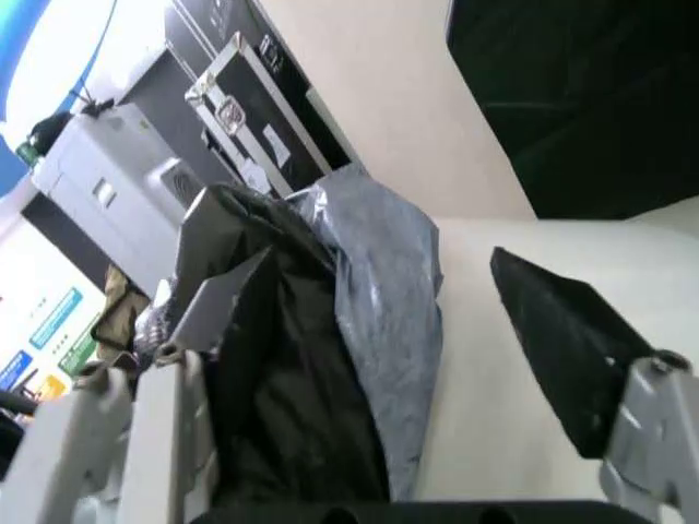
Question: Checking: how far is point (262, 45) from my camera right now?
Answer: Looks like 142.0 centimetres.

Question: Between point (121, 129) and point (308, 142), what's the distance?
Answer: Looks like 93.6 centimetres.

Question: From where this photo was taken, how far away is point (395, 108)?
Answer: Depth: 61.3 centimetres.

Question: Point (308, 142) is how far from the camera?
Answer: Roughly 121.3 centimetres.

